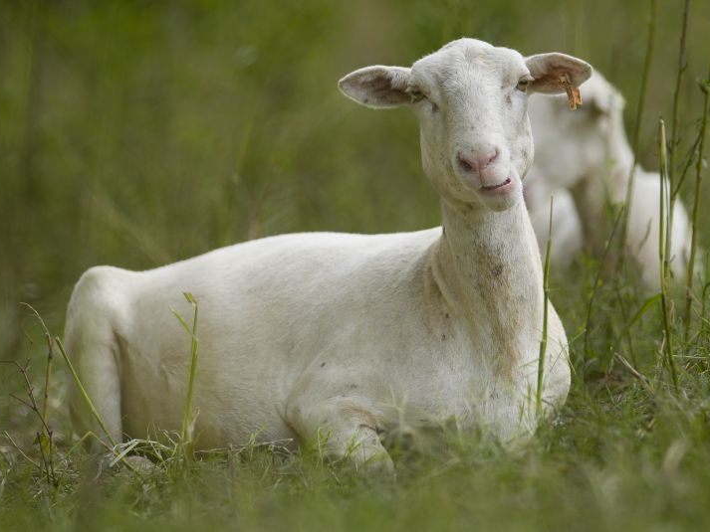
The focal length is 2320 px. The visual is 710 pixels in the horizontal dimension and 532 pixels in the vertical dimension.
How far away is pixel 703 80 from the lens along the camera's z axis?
7.86m

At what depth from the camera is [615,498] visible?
224 inches

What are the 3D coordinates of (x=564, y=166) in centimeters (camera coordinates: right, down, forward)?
(126, -60, 1397)

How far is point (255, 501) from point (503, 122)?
63.4 inches

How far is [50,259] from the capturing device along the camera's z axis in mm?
17716

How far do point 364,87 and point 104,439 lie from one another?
2.15m

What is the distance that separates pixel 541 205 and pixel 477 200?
22.2 feet

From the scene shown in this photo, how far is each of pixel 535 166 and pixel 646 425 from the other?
7081mm

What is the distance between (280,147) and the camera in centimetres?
1636

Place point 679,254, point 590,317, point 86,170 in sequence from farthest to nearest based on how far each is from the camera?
1. point 86,170
2. point 679,254
3. point 590,317

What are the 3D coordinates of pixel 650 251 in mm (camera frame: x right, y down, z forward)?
(1730, -87, 13585)

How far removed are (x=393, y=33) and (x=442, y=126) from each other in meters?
13.5

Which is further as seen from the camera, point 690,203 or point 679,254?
point 679,254

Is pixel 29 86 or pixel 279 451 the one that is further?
pixel 29 86

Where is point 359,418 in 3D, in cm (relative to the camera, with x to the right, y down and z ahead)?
(2, 53, 801)

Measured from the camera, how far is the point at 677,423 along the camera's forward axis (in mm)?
6706

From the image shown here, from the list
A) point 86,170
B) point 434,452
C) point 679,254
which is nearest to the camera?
point 434,452

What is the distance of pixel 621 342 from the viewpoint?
31.6ft

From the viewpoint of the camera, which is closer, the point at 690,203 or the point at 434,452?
the point at 434,452

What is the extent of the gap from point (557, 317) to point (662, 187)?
1548 mm

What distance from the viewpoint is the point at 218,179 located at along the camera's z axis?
16068mm

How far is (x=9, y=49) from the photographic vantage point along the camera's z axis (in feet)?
59.1

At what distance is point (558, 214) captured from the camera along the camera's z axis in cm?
1558
